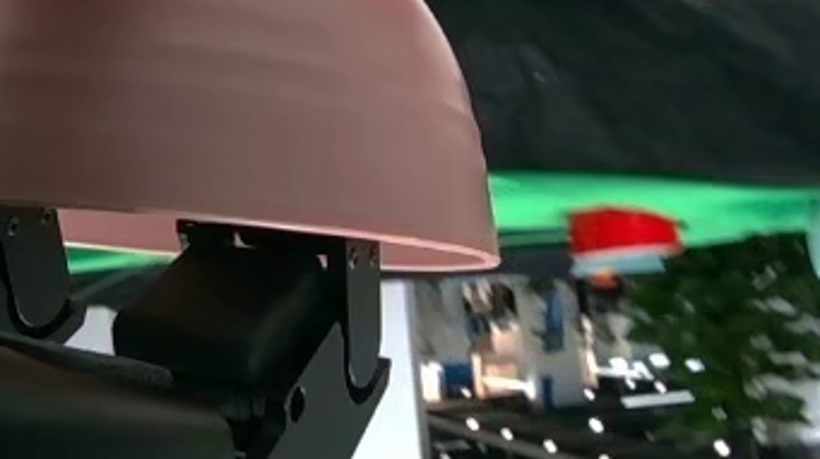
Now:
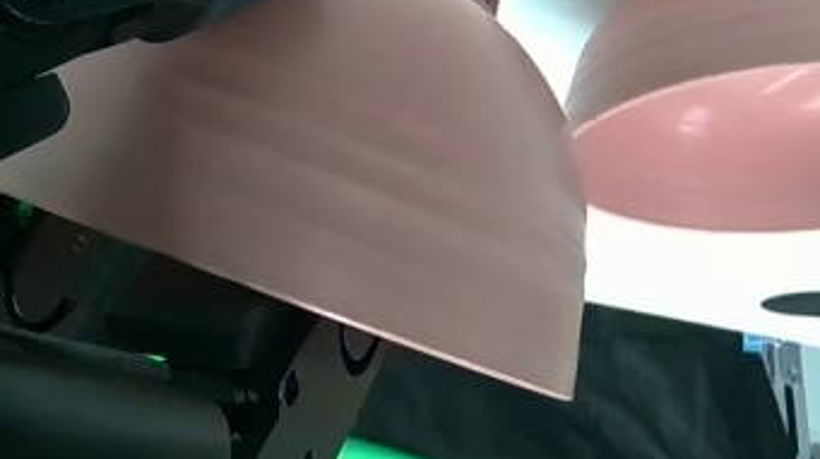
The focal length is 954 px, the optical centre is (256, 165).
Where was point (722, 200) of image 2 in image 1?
out of view
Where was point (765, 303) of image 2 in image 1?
out of view
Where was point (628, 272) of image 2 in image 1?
out of view
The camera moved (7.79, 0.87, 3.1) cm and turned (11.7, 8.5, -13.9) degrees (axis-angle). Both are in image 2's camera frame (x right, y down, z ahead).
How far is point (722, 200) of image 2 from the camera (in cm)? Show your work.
Same point in image 1: out of view, so can't triangulate
Estimated depth: about 29.8 cm
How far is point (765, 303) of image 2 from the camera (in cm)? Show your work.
Same point in image 1: out of view, so can't triangulate
Estimated depth: about 56.3 cm
